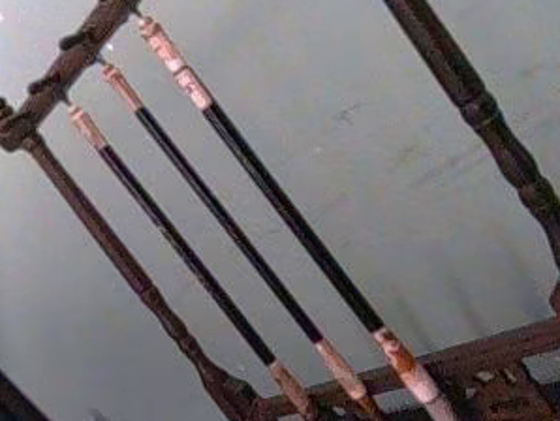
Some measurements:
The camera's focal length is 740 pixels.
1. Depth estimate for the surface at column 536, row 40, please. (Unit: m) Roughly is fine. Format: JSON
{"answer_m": 0.39}
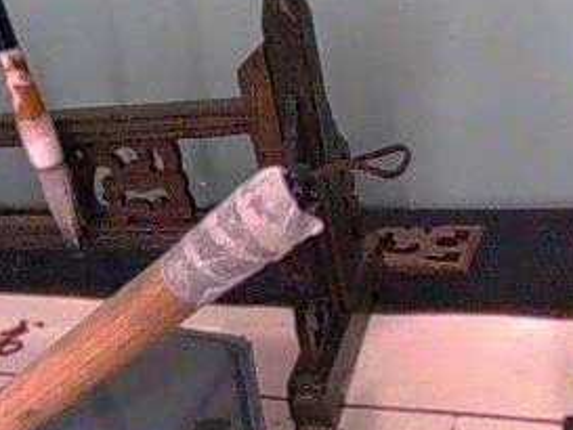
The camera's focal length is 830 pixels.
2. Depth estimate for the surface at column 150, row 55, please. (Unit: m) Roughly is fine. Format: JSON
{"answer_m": 0.43}
